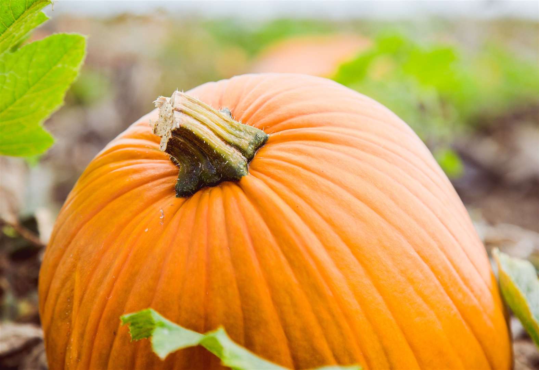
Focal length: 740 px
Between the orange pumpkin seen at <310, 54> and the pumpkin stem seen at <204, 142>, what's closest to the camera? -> pumpkin stem
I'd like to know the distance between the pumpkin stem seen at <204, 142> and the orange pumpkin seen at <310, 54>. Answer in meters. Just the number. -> 0.876
